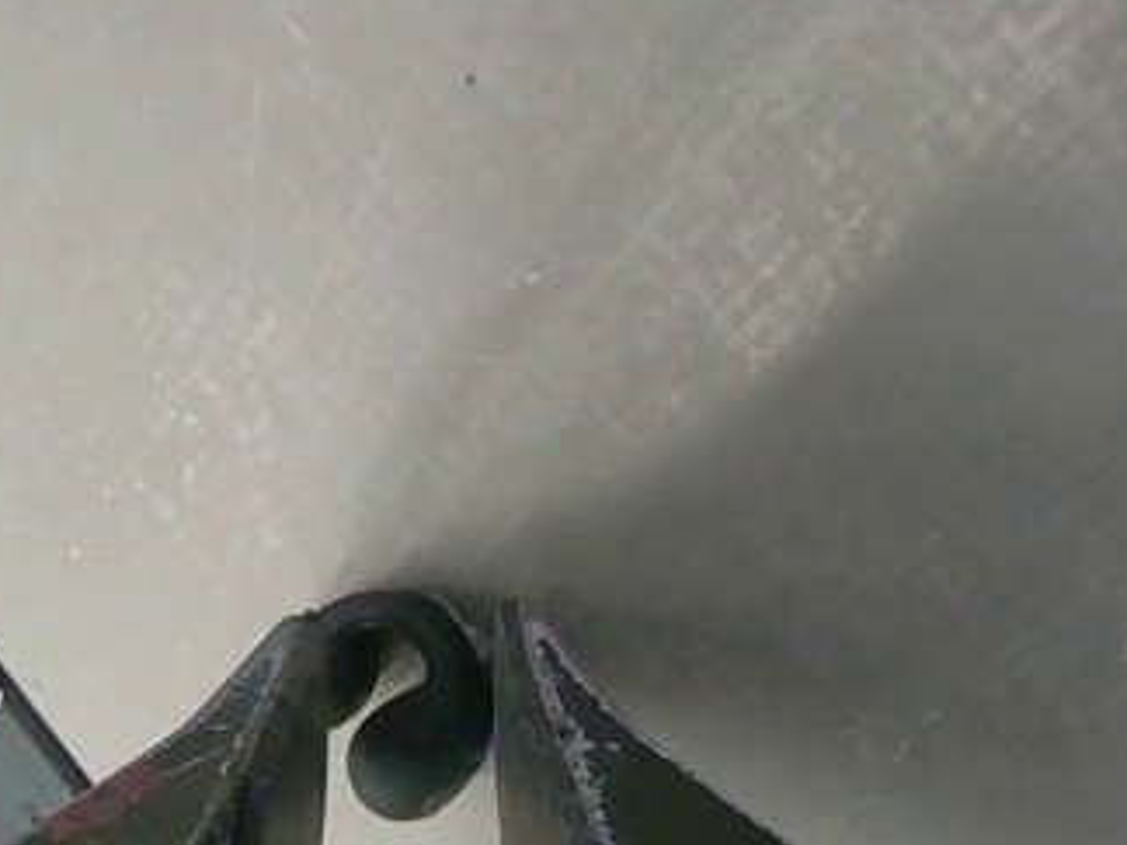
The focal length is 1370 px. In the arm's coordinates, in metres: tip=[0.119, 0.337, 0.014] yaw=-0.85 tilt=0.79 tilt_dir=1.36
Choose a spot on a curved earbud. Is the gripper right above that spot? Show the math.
Curved earbud: at (415, 752)
Going straight down, the gripper lands at: (435, 638)
Error right in the image ≈ -0.001 m
Error up in the image ≈ -0.013 m
Image right, in the arm's axes = (cos(yaw), sin(yaw)) = (cos(-0.85), sin(-0.85)) = (0.660, -0.751)
Image up, in the arm's axes = (-sin(yaw), cos(yaw)) = (0.751, 0.660)
Move = error right × image right + error up × image up = -0.001 × (0.660, -0.751) + (-0.013) × (0.751, 0.660) = (-0.010, -0.008) m
New position = tip + move = (0.119, 0.337) + (-0.010, -0.008) = (0.109, 0.329) m
Length of the move = √((-0.010)² + (-0.008)²) = 0.013 m
Lined up (within 0.02 m)? 0.013 < 0.02, so yes
